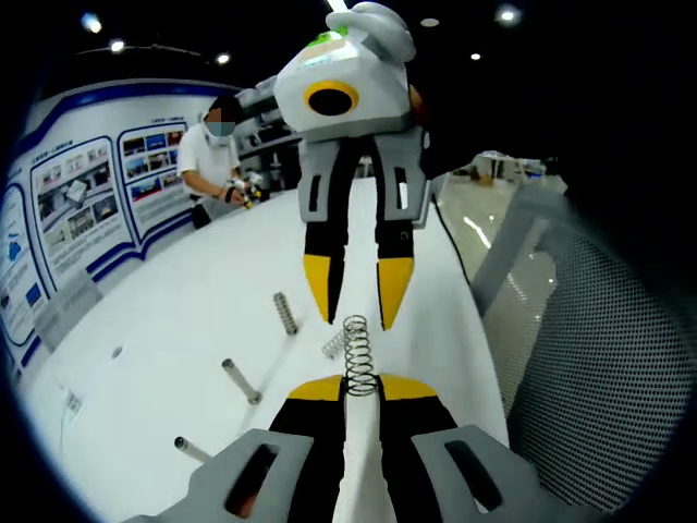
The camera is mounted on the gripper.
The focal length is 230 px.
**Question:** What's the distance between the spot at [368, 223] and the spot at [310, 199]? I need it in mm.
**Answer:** I'd say 466 millimeters.

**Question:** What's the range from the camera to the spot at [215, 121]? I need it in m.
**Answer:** About 0.980 meters.

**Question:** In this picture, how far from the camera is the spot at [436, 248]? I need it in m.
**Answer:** Close to 0.423 meters.

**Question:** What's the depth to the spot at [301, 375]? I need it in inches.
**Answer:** Depth: 8.4 inches.

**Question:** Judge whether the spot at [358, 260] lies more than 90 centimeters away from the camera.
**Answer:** No.

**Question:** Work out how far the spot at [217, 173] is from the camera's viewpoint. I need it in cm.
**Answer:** About 118.0 centimeters from the camera.

